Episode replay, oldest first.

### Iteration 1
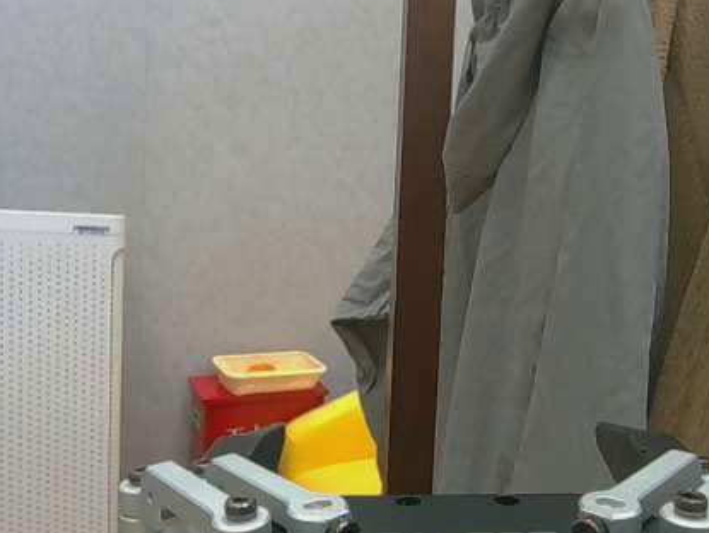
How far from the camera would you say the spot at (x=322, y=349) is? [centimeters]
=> 212 cm.
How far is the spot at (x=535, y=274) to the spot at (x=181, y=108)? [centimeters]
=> 168 cm.
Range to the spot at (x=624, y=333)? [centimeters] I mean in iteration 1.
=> 27 cm.
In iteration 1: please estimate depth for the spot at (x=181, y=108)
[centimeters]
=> 188 cm.

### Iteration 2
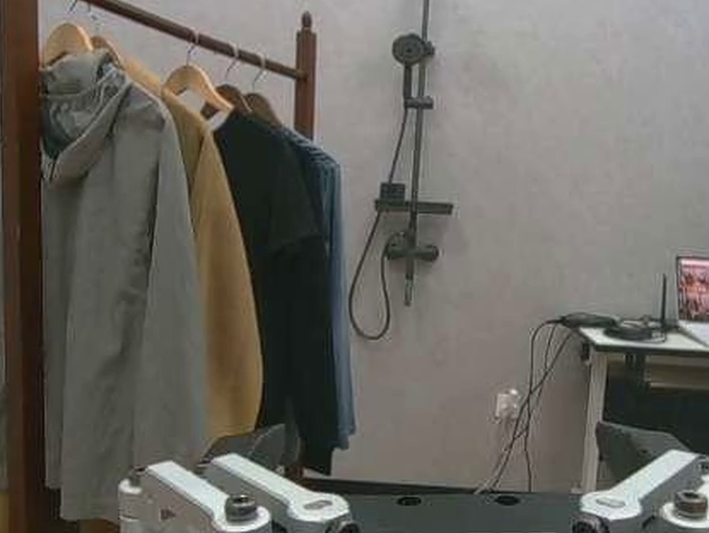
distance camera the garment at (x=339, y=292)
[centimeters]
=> 134 cm.
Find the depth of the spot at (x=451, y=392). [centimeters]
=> 249 cm.
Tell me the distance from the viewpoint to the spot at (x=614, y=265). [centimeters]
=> 239 cm.
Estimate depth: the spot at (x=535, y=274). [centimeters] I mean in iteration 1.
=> 36 cm.
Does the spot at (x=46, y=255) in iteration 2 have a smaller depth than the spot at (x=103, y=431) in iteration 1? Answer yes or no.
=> Yes.
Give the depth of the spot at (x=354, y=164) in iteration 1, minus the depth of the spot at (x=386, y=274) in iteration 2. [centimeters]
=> -38 cm.
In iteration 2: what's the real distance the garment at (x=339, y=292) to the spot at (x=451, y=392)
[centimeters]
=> 128 cm.
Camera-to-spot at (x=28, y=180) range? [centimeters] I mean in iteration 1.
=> 176 cm.
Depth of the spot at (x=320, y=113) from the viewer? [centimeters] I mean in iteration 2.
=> 245 cm.
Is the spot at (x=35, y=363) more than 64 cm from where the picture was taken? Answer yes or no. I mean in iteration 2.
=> Yes.
